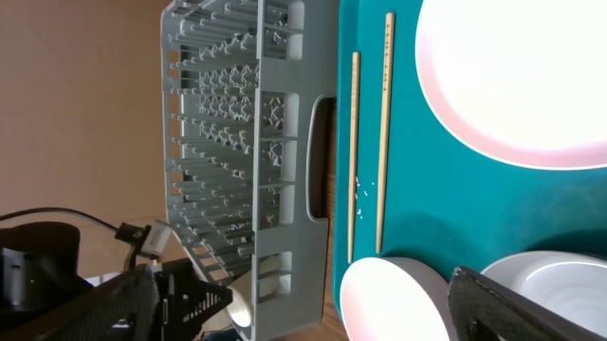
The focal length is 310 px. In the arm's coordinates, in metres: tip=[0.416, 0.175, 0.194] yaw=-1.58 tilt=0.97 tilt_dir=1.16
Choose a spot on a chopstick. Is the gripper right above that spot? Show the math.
Chopstick: at (389, 47)
Going straight down, the gripper lands at: (529, 204)
Offset right in the image ≈ -0.121 m
Offset up in the image ≈ 0.131 m
Image right, in the arm's axes = (cos(yaw), sin(yaw)) = (cos(-1.58), sin(-1.58)) = (-0.009, -1.000)
Image up, in the arm's axes = (-sin(yaw), cos(yaw)) = (1.000, -0.009)
Move = offset right × image right + offset up × image up = -0.121 × (-0.009, -1.000) + 0.131 × (1.000, -0.009) = (0.132, 0.120) m
Target = tip + move = (0.416, 0.175) + (0.132, 0.120) = (0.548, 0.295) m
Length of the move = √(0.132² + 0.120²) = 0.178 m
Lined up (within 0.02 m)? 0.178 ≥ 0.02, so no
